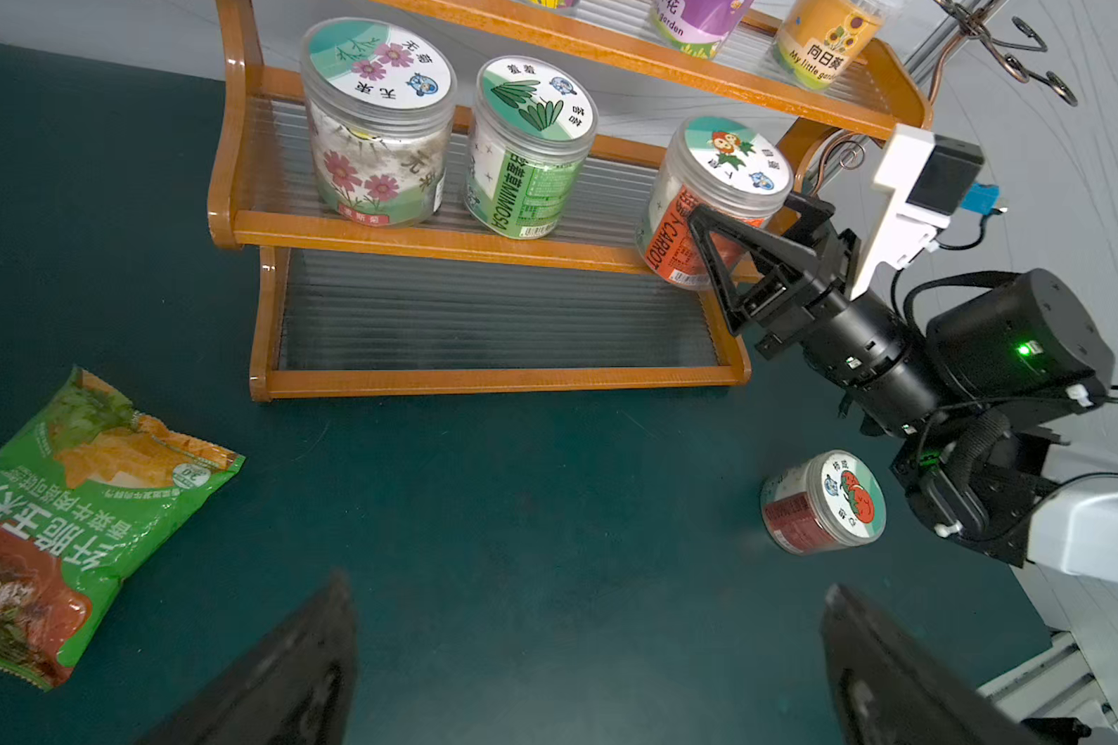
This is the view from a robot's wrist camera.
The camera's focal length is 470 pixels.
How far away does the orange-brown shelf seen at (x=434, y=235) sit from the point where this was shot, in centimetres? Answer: Approx. 33.2 centimeters.
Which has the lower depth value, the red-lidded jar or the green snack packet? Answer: The green snack packet.
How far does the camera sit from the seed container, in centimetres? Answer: Approx. 29.1 centimeters.
